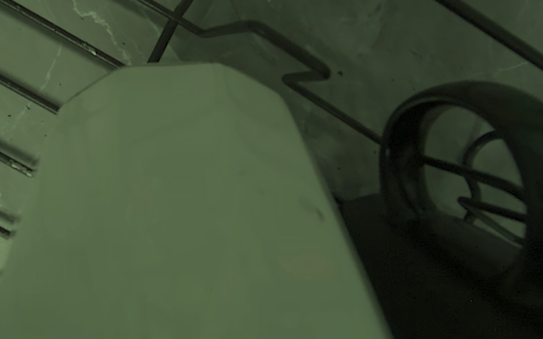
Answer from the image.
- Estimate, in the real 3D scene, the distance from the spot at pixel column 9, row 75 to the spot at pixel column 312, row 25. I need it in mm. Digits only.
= 132
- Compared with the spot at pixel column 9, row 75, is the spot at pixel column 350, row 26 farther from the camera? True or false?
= True
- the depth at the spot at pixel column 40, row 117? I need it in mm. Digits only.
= 173
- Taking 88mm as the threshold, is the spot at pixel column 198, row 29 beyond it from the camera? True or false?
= True
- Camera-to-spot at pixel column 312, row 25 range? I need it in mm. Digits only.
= 199
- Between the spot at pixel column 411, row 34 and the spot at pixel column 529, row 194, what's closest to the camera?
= spot at pixel column 529, row 194
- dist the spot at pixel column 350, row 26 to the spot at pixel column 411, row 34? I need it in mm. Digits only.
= 28
